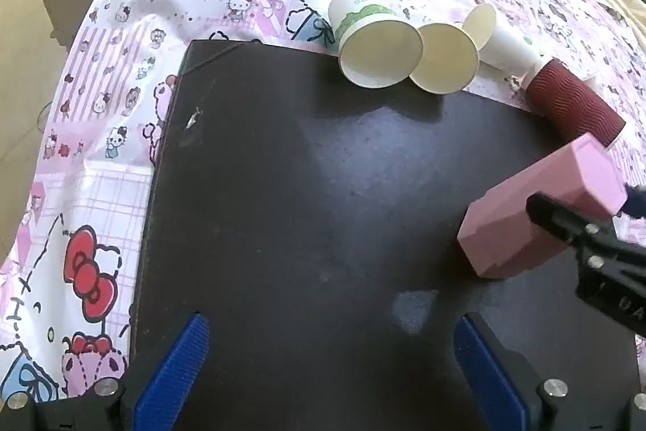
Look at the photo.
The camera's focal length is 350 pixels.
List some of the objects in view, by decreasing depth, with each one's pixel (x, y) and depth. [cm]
dark red paper cup: [554, 92]; 31.7 cm
white paper cup: [501, 46]; 30.8 cm
white paper cup: [449, 60]; 27.6 cm

